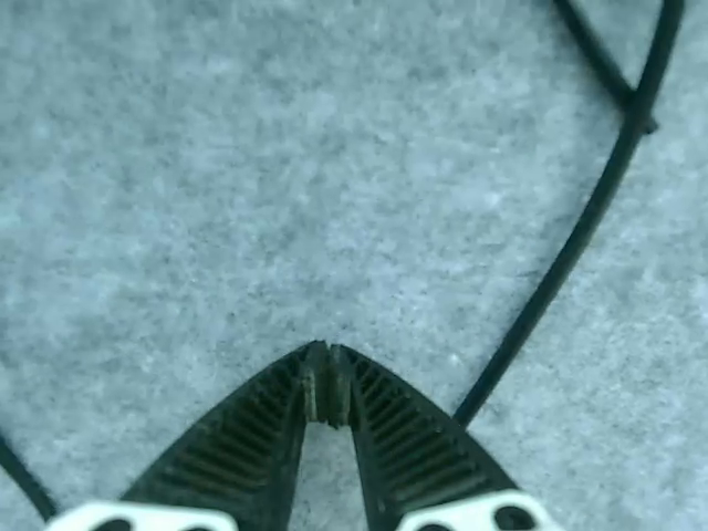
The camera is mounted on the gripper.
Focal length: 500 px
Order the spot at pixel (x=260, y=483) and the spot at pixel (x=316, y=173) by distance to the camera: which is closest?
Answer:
spot at pixel (x=260, y=483)
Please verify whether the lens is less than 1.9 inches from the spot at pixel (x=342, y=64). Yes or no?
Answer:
No.
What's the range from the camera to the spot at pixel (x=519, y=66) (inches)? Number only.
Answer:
4.1
